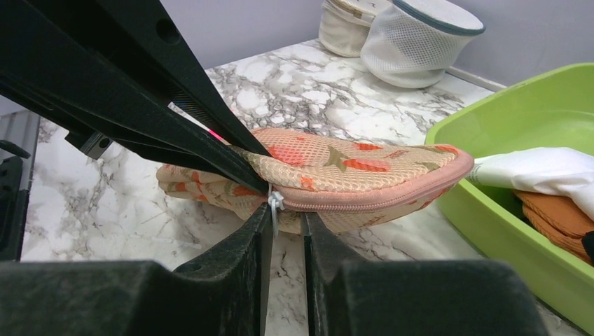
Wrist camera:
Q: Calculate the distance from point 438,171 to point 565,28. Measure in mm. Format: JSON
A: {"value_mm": 484}
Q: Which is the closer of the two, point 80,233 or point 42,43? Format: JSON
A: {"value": "point 42,43"}
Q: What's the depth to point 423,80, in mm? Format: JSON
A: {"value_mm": 521}
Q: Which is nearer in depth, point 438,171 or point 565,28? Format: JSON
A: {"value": "point 438,171"}
